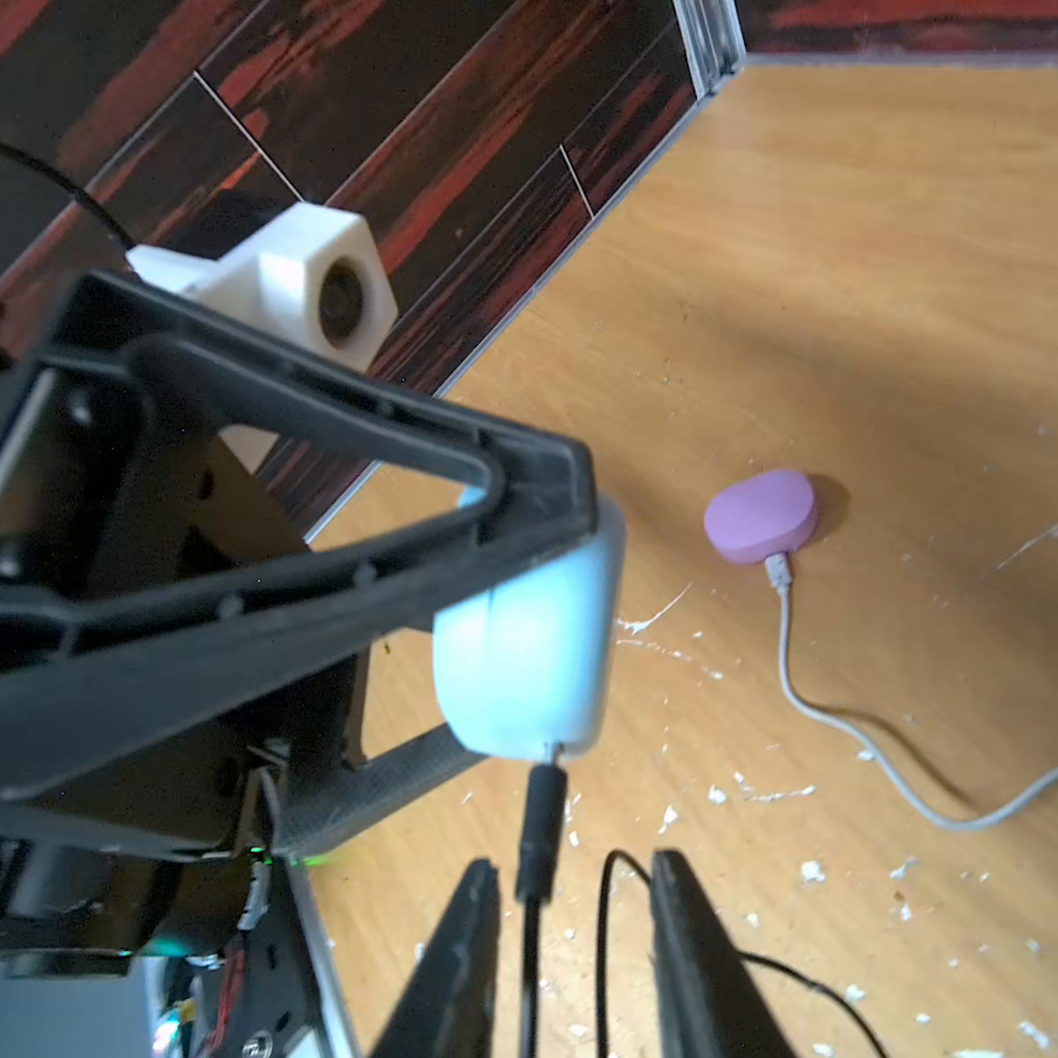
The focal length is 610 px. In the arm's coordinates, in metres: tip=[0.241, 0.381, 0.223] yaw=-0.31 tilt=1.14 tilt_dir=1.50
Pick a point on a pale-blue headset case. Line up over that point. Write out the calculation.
Pale-blue headset case: pixel (526, 650)
Going straight down, the gripper lands at: (804, 960)
Gap right in the picture ~ 0.008 m (measured in the arm's xy plane; from this camera angle, the point appears left of the landing spot)
Gap up in the picture ~ 0.024 m
Picture right, in the arm's axes = (cos(yaw), sin(yaw)) = (cos(-0.31), sin(-0.31)) = (0.952, -0.305)
Picture up, in the arm's axes = (-sin(yaw), cos(yaw)) = (0.305, 0.952)
Move = gap right * picture right + gap up * picture up = 0.008 * (0.952, -0.305) + 0.024 * (0.305, 0.952) = (0.015, 0.020) m
New position = tip + move = (0.241, 0.381) + (0.015, 0.020) = (0.256, 0.401) m
Distance to move = sqrt(0.015**2 + 0.020**2) = 0.025 m
Already lined up (within 0.02 m)? 0.025 >= 0.02, so no
